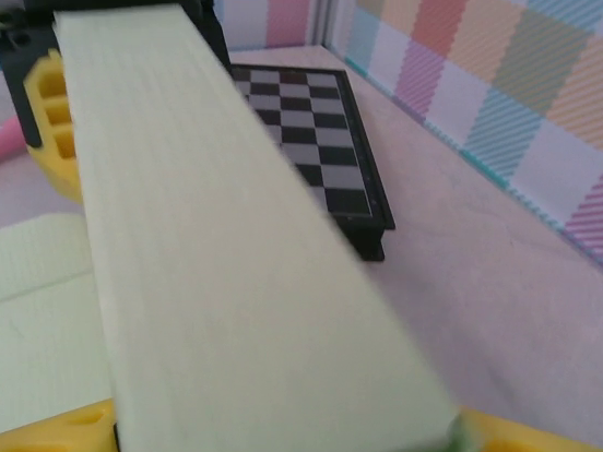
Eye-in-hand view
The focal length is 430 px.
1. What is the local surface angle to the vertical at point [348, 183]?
90°
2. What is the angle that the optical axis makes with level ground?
40°
